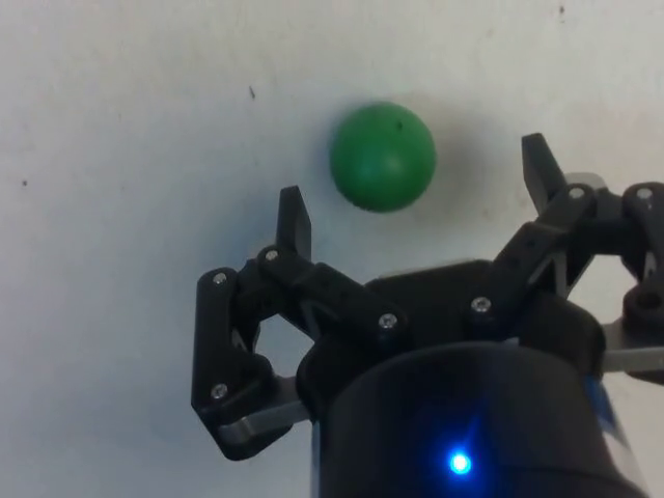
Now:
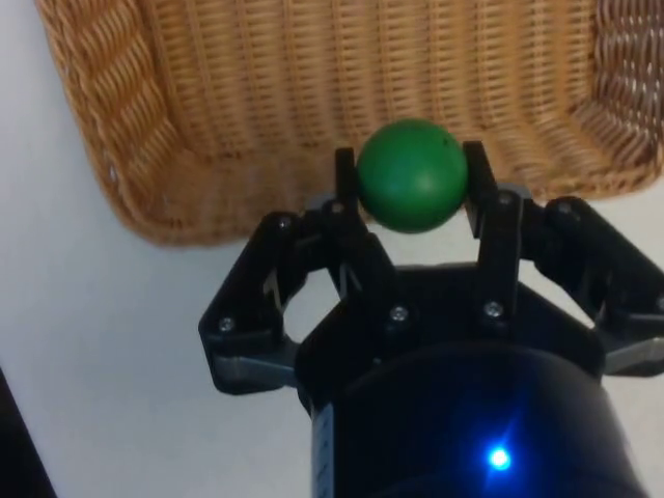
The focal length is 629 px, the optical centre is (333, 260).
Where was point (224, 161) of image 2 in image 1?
out of view
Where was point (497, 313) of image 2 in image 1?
moved
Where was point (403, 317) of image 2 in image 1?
moved
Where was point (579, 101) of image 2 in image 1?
out of view
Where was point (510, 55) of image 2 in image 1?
out of view
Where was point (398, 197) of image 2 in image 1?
moved
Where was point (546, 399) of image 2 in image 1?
on the gripper
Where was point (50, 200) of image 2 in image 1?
out of view
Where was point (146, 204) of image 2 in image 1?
out of view
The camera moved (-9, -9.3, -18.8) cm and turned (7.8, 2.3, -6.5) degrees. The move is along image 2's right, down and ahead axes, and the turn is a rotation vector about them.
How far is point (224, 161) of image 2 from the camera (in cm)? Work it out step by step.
Match in image 1: out of view, so can't triangulate
Depth ≈ 38.1 cm
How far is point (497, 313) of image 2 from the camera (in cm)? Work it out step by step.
Match in image 1: it moved, so can't triangulate
Depth ≈ 13.4 cm
